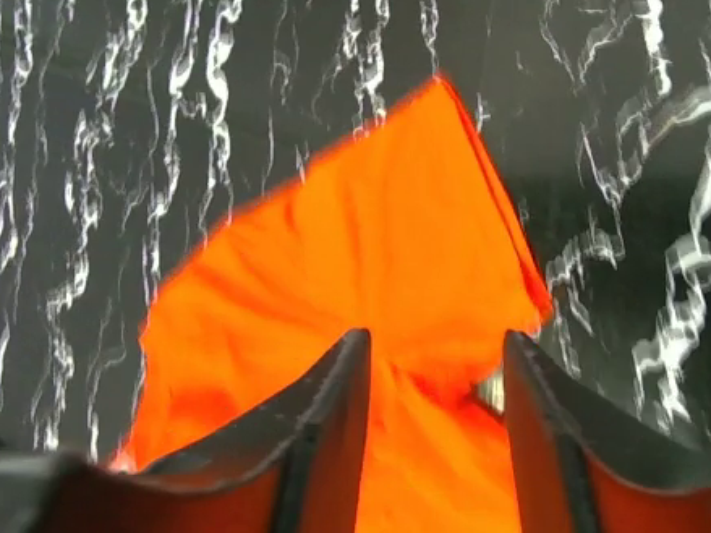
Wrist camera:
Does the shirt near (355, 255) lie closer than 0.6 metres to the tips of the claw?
yes
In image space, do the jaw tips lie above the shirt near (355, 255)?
no
